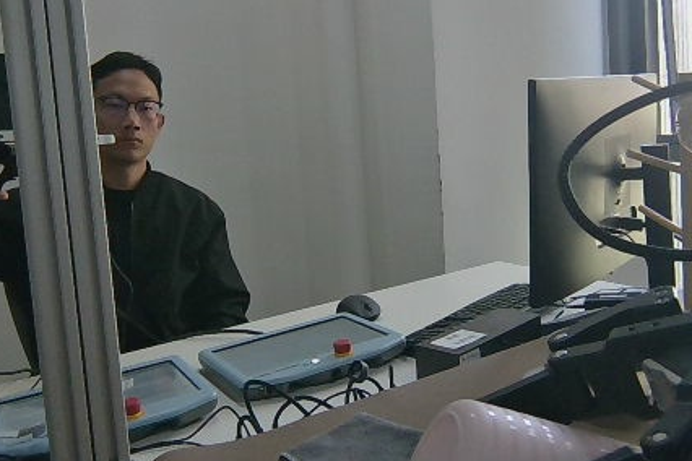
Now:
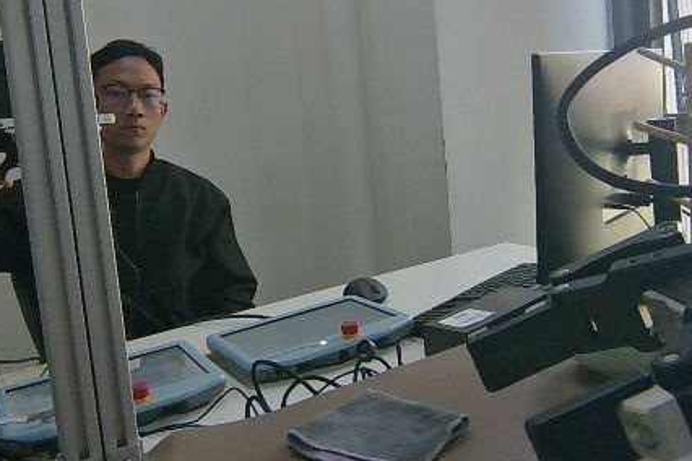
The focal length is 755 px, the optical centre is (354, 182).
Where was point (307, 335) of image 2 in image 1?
[300, 352]
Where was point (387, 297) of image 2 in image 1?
[380, 315]
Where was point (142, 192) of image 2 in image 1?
[136, 204]
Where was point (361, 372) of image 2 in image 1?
[353, 393]
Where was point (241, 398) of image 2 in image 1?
[232, 417]
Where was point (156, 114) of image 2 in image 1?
[153, 126]
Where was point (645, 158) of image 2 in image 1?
[639, 183]
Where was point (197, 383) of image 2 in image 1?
[189, 400]
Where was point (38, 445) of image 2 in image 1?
[28, 460]
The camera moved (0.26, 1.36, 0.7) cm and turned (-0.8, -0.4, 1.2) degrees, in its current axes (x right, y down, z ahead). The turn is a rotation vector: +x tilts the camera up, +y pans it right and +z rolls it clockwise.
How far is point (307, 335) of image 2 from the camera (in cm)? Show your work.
Match in image 1: (300, 352)
Lens distortion: small
Without the rotation = (300, 352) rotated by (0.8, 0.4, -1.2) degrees = (309, 342)
Parallax in y = 342 - 335 = 7 px, too small to triangulate
Depth by eye ~ 123.7 cm
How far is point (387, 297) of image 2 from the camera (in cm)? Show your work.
Match in image 1: (380, 315)
Lens distortion: small
Without the rotation = (380, 315) rotated by (0.8, 0.4, -1.2) degrees = (388, 304)
Parallax in y = 304 - 297 = 7 px, too small to triangulate
Depth by eye ~ 151.2 cm
